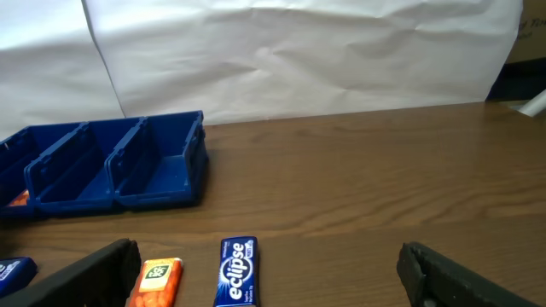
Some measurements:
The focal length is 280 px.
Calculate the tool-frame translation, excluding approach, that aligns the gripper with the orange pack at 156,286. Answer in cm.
The sideways and vertical offset from the gripper's axis to the orange pack at 156,286 is 11.0 centimetres left and 15.6 centimetres down.

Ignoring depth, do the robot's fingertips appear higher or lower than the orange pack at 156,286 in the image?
In the image, the robot's fingertips appear higher than the orange pack at 156,286.

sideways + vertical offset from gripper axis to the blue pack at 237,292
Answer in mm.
To line the gripper up with the blue pack at 237,292 in its own frame, it should move 31 millimetres left and 145 millimetres down.

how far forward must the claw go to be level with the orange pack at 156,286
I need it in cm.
In the gripper's forward direction, the gap from the tips to the orange pack at 156,286 measures 9.6 centimetres.

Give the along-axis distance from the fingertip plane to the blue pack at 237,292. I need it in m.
The forward distance from the fingertips along the gripper's pointing direction to the blue pack at 237,292 is 0.082 metres.

